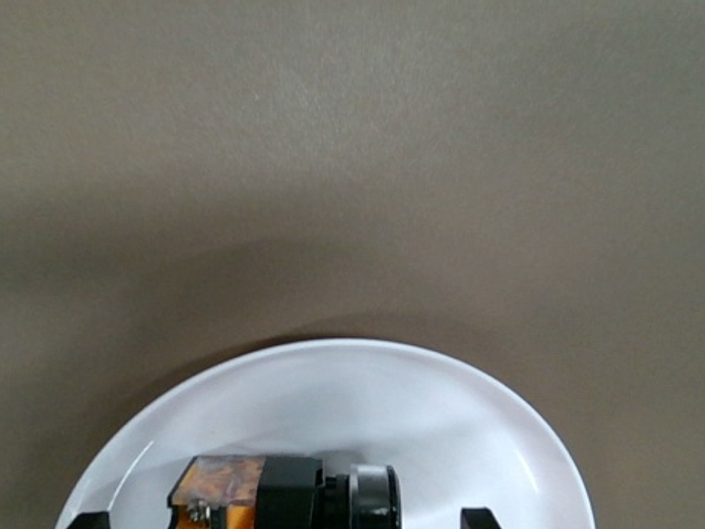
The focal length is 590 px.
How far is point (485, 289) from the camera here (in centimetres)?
20.2

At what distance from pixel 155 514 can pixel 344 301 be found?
0.314ft

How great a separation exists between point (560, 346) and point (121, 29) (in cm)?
17.4

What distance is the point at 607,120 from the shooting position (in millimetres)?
200

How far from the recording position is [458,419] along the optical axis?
0.20 metres

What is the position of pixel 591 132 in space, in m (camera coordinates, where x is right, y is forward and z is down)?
(0.078, 0.200, -0.043)

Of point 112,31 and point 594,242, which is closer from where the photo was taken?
point 112,31

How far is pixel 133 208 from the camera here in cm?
17.8

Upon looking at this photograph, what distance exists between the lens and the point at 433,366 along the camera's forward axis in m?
0.19

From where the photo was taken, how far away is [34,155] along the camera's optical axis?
171 millimetres

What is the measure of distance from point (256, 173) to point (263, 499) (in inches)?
3.83

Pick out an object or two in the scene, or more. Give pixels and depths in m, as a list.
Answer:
- switch [276, 525]: 0.162 m

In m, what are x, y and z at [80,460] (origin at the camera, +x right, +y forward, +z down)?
(-0.090, 0.187, 0.065)

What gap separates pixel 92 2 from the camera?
0.551 feet

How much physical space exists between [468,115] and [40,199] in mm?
134

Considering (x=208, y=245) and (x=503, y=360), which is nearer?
(x=208, y=245)

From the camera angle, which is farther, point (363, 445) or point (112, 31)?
point (363, 445)

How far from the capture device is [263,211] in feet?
0.61
